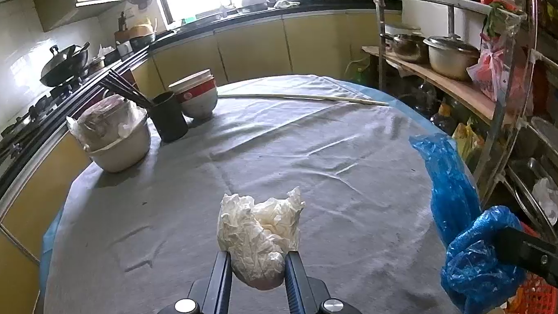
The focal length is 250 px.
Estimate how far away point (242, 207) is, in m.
0.12
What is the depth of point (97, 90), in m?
0.80
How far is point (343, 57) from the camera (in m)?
1.42
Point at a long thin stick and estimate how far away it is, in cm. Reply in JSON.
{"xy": [322, 97], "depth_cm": 56.4}
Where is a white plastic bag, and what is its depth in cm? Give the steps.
Position in the image: (258, 234)
Opposite edges: (259, 203), (268, 289)
Apparent size = sqrt((268 - 259)^2 + (289 - 203)^2) = 86 px
Physical size ≈ 4.2 cm
Depth = focal length * physical size / apparent size = 250 * 4.2 / 86 = 12.2 cm
